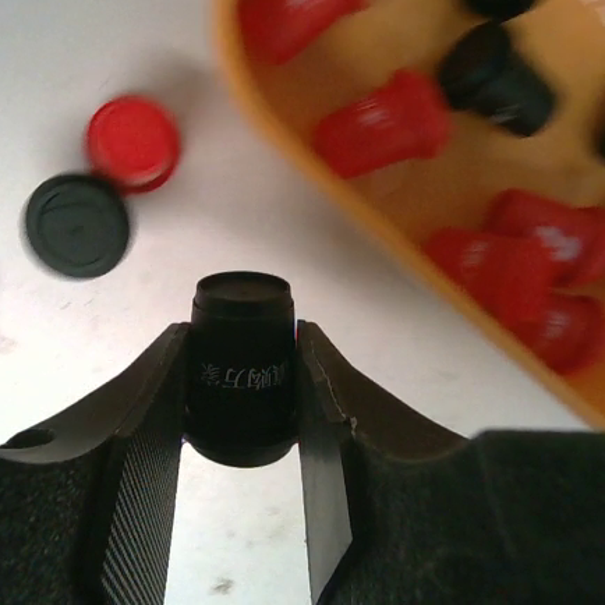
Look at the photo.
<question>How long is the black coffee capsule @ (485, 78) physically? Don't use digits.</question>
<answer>Five centimetres</answer>
